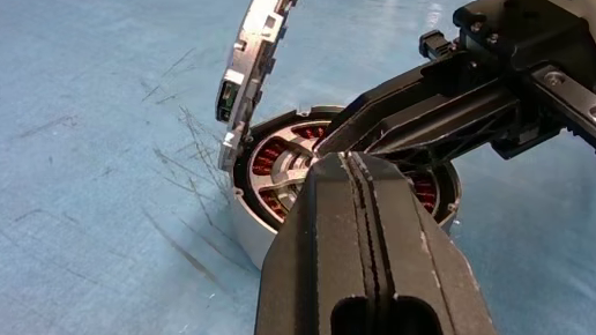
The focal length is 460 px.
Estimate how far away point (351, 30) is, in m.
0.391
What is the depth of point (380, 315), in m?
0.063
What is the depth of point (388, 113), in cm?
18.3
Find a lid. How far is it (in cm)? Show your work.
Pixel: (252, 60)
Endpoints: (238, 36), (276, 50)
Size in pixels = sqrt((276 - 238)**2 + (50 - 36)**2) = 40 px
True size ~ 1.1 cm
Distance from the camera = focal length * true size / size in pixels = 460 * 1.1 / 40 = 12.7 cm
